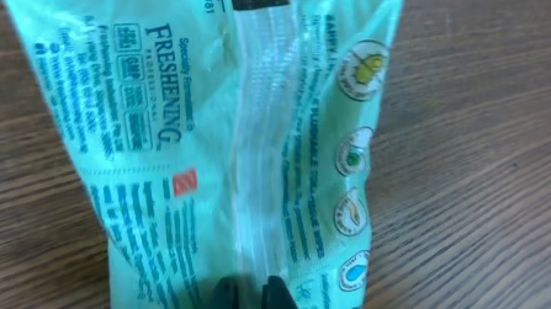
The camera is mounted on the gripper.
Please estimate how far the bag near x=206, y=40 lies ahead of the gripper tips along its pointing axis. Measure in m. 0.034 m.
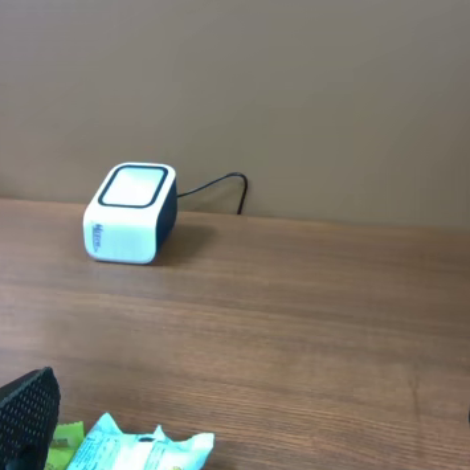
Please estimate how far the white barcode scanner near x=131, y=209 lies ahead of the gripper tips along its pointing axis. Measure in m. 0.386 m.
